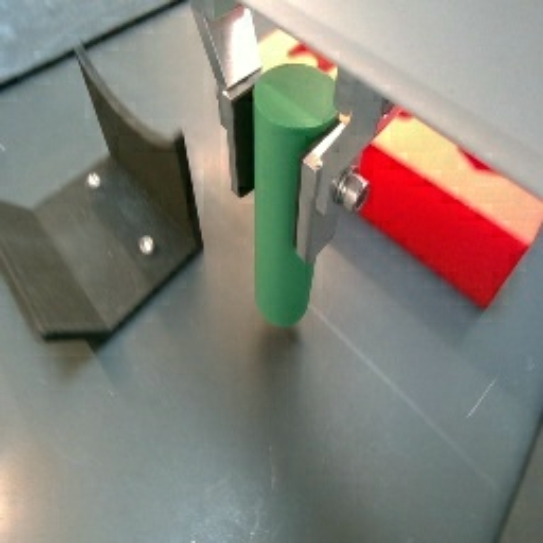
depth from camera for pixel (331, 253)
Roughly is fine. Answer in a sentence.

In camera coordinates, pixel (331, 253) has a depth of 0.24 m.

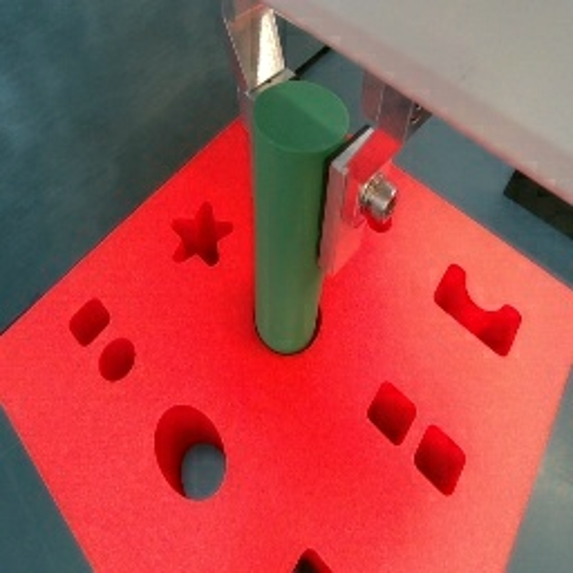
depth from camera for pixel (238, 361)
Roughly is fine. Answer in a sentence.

In camera coordinates, pixel (238, 361) has a depth of 0.17 m.

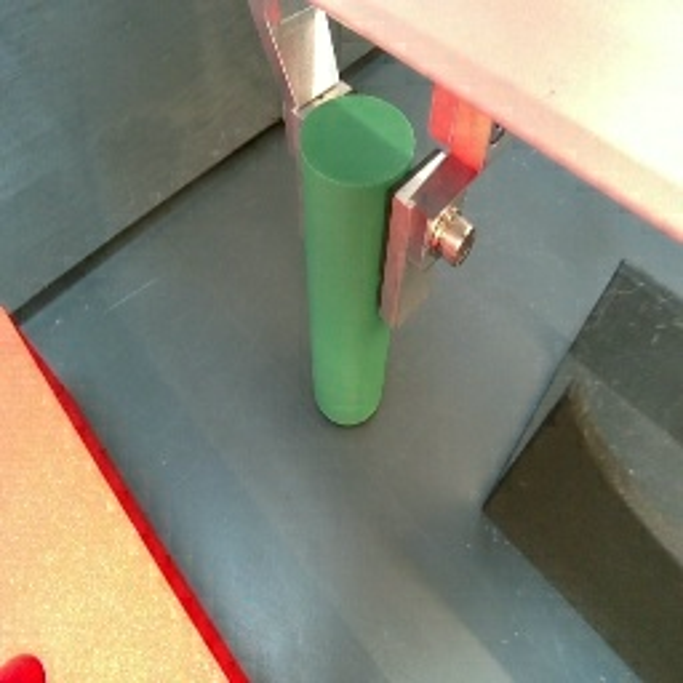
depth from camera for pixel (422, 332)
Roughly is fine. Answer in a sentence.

In camera coordinates, pixel (422, 332) has a depth of 0.22 m.

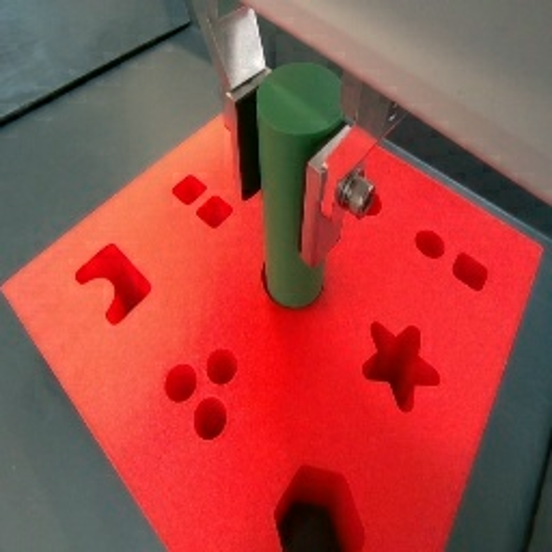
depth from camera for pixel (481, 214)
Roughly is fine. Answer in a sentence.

In camera coordinates, pixel (481, 214) has a depth of 0.22 m.

